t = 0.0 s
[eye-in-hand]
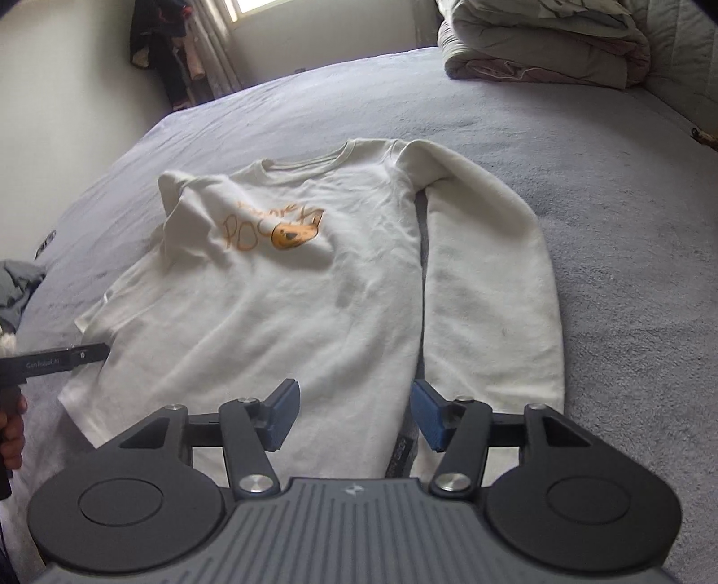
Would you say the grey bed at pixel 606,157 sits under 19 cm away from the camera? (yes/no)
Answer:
no
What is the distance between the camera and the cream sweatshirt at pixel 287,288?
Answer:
27.5 cm
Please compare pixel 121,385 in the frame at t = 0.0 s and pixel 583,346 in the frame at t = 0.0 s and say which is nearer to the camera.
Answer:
pixel 583,346 in the frame at t = 0.0 s
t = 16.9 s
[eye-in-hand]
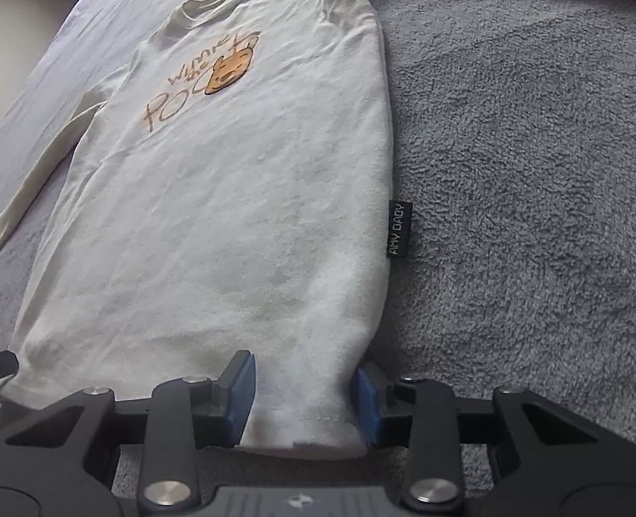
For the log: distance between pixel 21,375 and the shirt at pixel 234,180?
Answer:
22.6 cm
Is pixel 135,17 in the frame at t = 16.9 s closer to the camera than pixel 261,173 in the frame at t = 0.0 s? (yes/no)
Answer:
no
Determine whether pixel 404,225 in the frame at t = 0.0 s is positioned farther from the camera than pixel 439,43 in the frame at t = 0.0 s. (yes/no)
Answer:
no
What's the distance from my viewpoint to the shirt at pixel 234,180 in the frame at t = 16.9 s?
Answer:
24.7 cm
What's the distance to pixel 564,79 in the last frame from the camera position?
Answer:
16.5 cm
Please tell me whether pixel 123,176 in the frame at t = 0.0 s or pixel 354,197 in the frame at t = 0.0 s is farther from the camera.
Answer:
pixel 123,176 in the frame at t = 0.0 s
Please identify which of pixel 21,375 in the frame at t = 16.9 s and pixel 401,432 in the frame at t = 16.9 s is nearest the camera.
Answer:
pixel 401,432 in the frame at t = 16.9 s
